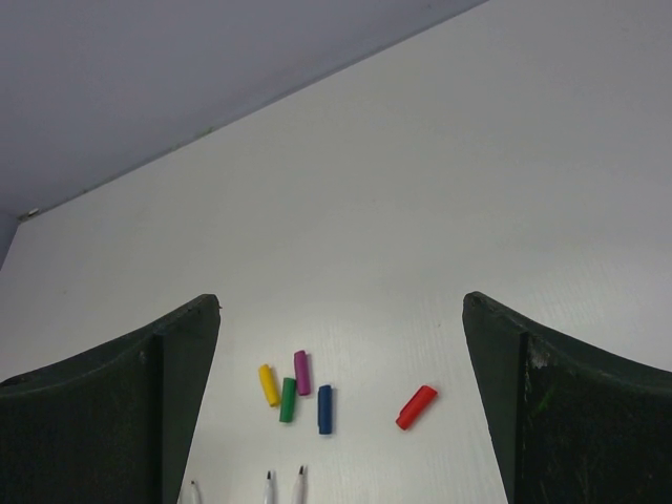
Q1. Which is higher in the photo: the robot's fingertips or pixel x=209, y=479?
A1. the robot's fingertips

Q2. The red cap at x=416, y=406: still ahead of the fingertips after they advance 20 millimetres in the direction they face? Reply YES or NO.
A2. YES

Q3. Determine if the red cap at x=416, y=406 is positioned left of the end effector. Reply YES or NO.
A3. NO

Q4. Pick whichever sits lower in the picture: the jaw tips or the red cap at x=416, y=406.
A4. the red cap at x=416, y=406

